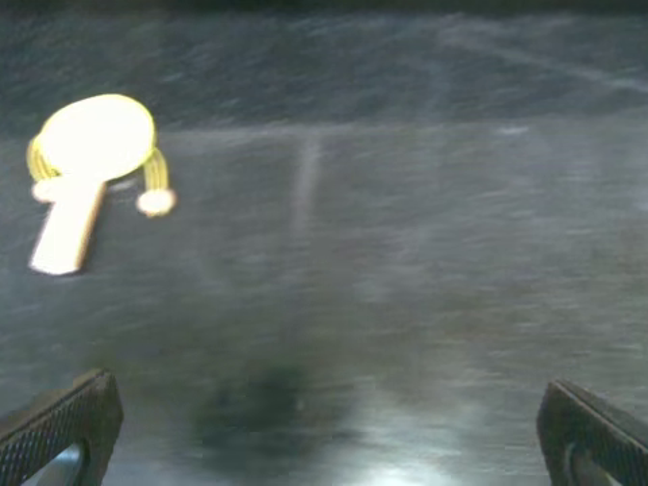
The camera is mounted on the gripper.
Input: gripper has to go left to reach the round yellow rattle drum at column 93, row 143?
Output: Yes.
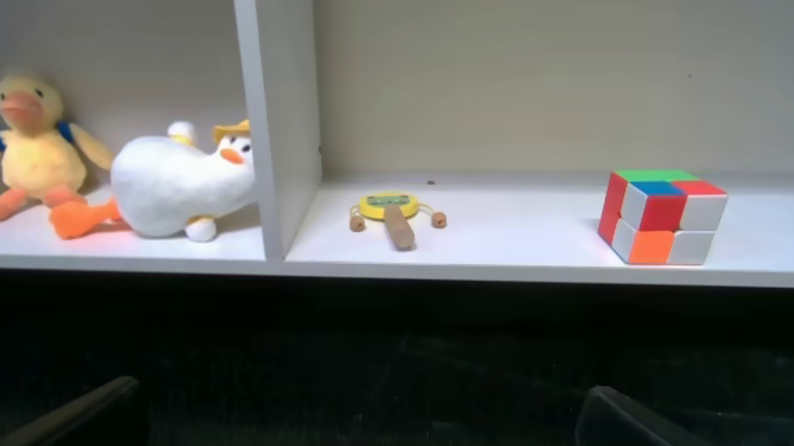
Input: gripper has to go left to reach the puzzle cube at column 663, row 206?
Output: No.
